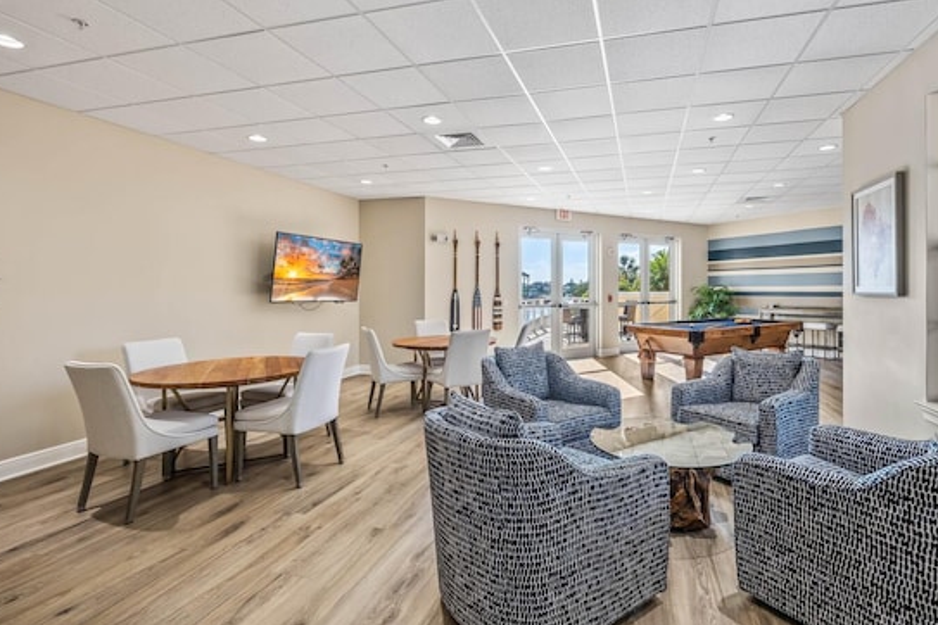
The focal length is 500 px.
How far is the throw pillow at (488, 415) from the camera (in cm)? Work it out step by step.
Endpoints: (444, 406), (524, 432)
True size: about 31.0 cm
Size in the image = sqrt((524 - 444)^2 + (432 - 406)^2) = 84 px
Depth = focal length * true size / size in the image = 500 * 31.0 / 84 = 184.5 cm
